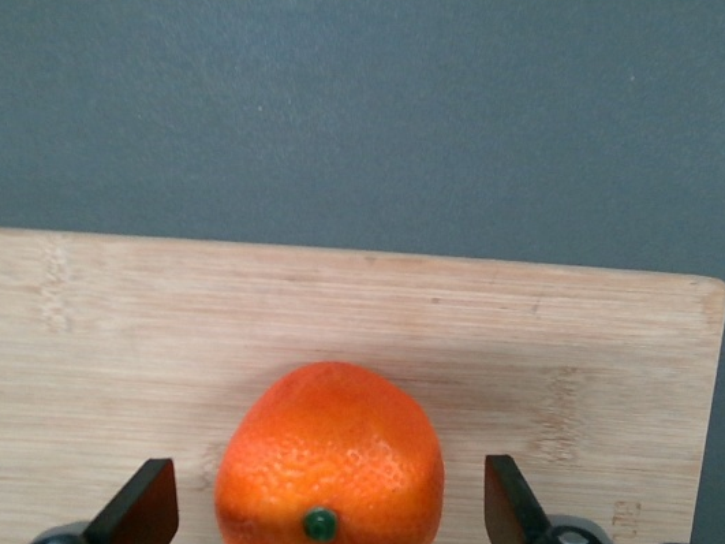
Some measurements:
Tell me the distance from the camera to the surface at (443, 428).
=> around 0.192 meters
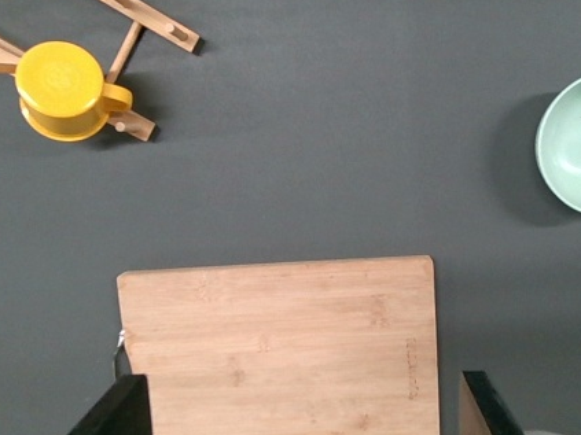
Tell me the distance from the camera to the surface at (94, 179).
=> around 0.580 meters
